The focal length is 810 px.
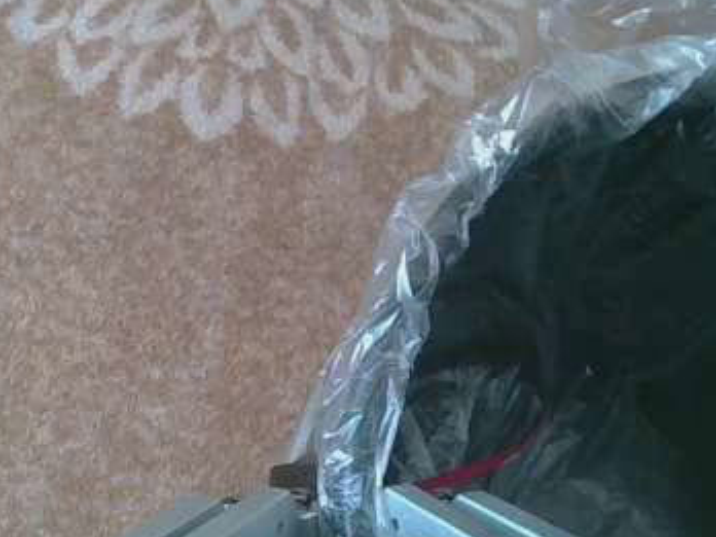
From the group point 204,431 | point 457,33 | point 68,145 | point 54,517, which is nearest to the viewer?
point 54,517

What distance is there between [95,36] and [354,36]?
0.574 ft

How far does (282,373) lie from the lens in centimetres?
45.1

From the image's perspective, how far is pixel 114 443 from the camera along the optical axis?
0.41 metres

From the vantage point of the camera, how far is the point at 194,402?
432 mm

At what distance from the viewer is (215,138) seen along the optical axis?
0.51 metres

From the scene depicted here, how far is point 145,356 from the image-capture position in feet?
1.43

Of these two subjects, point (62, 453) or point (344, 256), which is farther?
point (344, 256)

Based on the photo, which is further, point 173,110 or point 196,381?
point 173,110

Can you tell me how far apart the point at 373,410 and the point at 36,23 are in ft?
1.44

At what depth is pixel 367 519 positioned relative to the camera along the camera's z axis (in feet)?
0.56

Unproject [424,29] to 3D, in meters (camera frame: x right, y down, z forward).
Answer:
(0.046, -0.168, 0.583)

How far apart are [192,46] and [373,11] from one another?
0.439 feet

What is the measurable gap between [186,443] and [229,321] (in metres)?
0.07

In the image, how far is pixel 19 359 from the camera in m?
0.42

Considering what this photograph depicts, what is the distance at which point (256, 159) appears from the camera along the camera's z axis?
0.51 m

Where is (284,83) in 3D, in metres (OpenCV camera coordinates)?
(-0.049, -0.122, 0.535)

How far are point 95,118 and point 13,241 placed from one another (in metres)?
0.10

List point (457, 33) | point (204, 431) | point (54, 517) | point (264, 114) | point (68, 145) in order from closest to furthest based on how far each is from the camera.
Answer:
point (54, 517) → point (204, 431) → point (68, 145) → point (264, 114) → point (457, 33)

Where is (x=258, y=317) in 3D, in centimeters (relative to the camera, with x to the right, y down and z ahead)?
(-5.8, 2.8, 46.1)

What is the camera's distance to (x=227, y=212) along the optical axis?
484 mm

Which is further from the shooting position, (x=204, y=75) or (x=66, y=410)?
(x=204, y=75)

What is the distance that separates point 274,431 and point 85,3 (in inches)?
12.20
